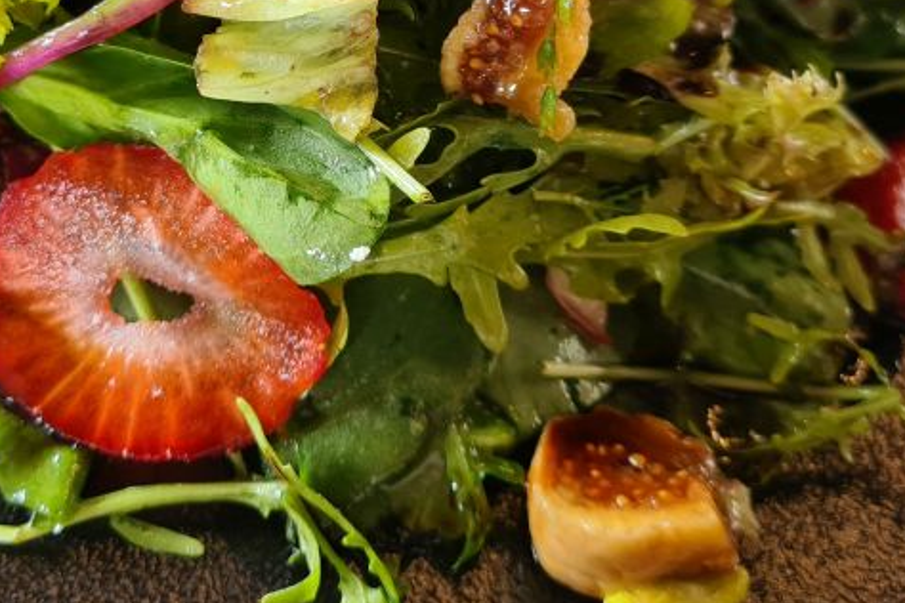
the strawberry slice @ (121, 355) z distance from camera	20.4 centimeters.
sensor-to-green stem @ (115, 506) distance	19.8 centimeters.
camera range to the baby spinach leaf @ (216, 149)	20.5 centimeters.
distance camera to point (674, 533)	18.9 centimeters.
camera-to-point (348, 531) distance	19.5 centimeters.
